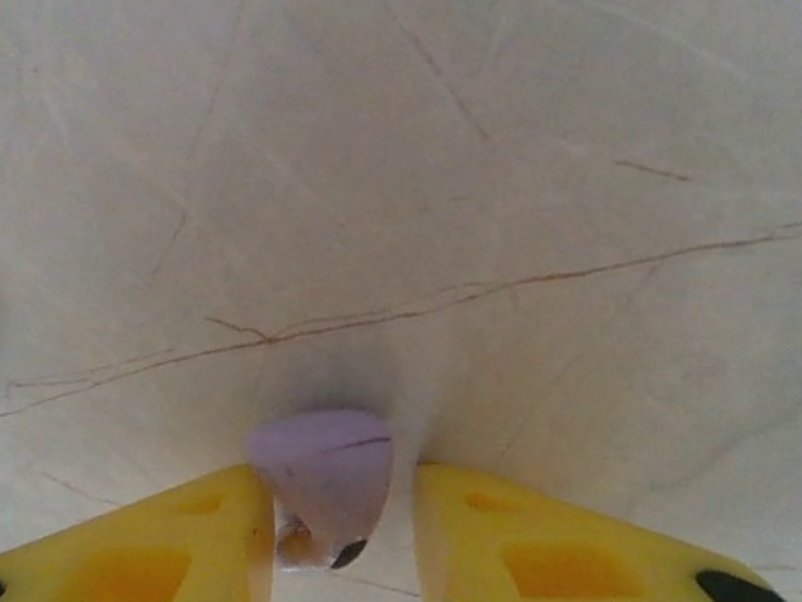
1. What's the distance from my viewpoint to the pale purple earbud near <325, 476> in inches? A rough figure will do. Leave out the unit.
3
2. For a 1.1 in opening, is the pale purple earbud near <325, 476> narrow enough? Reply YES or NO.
YES
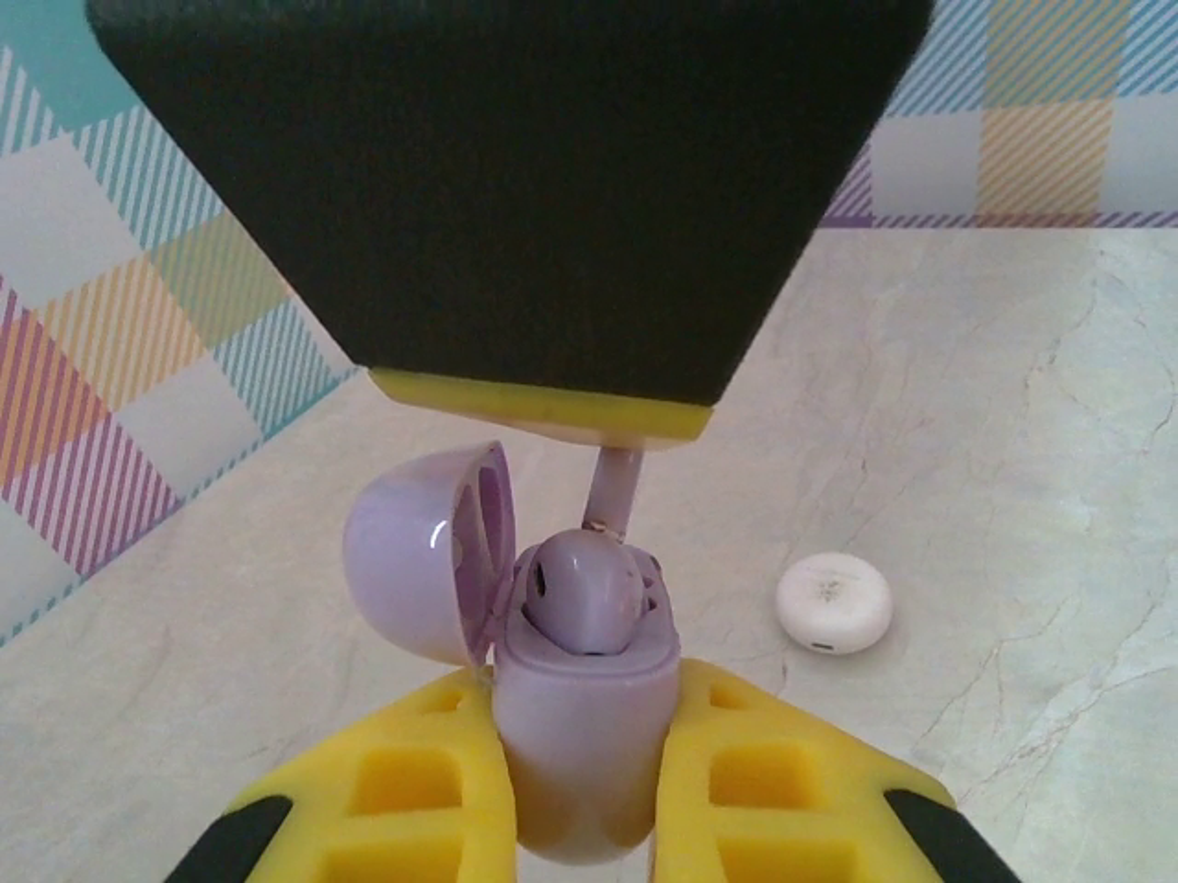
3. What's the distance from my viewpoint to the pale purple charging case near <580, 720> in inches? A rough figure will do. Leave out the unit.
3
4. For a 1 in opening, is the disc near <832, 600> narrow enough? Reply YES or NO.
NO
